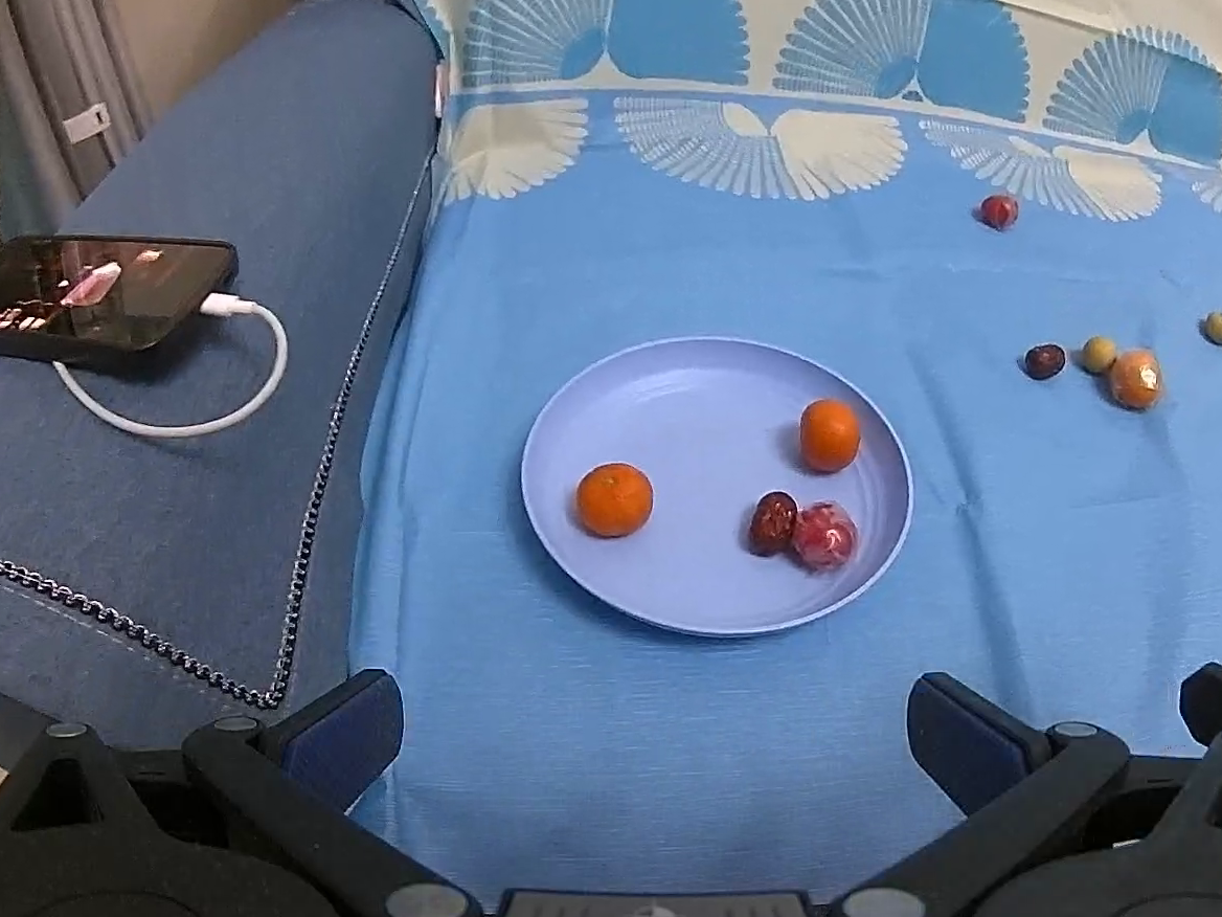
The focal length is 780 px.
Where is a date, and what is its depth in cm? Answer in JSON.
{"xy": [773, 520], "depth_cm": 37.2}
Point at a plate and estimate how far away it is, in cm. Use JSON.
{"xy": [640, 585], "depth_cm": 36.7}
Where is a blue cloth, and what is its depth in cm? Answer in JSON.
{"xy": [705, 293], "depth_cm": 52.5}
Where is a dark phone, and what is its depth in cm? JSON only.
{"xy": [85, 305], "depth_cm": 25.0}
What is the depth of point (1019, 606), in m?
0.359
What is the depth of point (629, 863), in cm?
29.0
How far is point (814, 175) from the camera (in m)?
0.628
